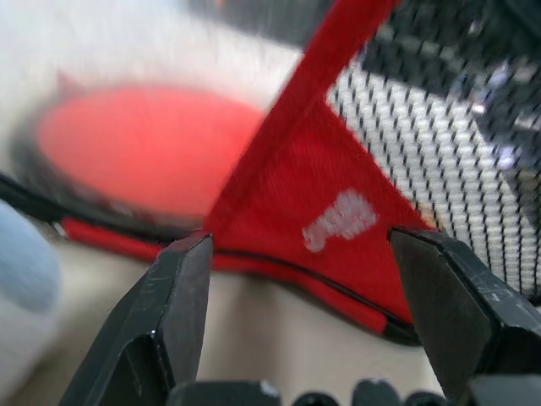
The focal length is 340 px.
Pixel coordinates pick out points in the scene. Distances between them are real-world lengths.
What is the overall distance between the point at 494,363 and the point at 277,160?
77mm

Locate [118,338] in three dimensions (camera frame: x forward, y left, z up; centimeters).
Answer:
(5.9, 2.7, -2.4)

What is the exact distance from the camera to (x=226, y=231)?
129mm

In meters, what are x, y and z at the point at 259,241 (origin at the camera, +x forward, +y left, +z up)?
(0.134, 0.004, -0.015)

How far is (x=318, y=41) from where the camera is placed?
0.291ft

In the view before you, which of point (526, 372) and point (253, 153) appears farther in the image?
point (253, 153)

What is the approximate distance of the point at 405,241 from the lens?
0.317ft

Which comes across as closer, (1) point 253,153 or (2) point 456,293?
(2) point 456,293

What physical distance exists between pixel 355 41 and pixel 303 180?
46 millimetres

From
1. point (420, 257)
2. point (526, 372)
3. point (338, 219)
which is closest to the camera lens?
point (526, 372)

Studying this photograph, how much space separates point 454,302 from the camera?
0.231ft

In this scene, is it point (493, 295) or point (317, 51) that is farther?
point (317, 51)

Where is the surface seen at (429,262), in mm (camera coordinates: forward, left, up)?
(81, -40, -14)

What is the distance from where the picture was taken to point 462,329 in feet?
0.222

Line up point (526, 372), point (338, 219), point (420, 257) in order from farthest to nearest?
point (338, 219) > point (420, 257) > point (526, 372)

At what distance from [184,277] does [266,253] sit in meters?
0.067

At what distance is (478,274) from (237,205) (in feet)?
0.257

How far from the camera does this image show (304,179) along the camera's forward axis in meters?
0.114

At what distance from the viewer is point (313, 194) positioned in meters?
0.117

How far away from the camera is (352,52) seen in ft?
0.292

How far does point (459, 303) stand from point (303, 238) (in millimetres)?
68

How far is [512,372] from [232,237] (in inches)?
3.71

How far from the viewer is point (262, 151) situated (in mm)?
109
